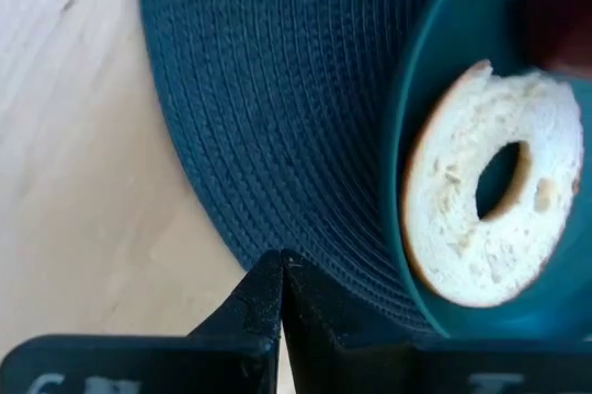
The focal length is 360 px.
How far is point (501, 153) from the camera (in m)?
0.155
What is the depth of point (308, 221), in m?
0.147
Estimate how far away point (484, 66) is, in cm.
13.9
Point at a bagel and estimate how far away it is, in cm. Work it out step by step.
Pixel: (478, 256)
Opposite edges: (450, 300), (525, 74)
Span in pixels = √((525 - 450)² + (300 - 74)²) = 238 px
True span ≈ 10.1 cm
Depth = focal length · true span / span in pixels = 360 · 10.1 / 238 = 15.3 cm
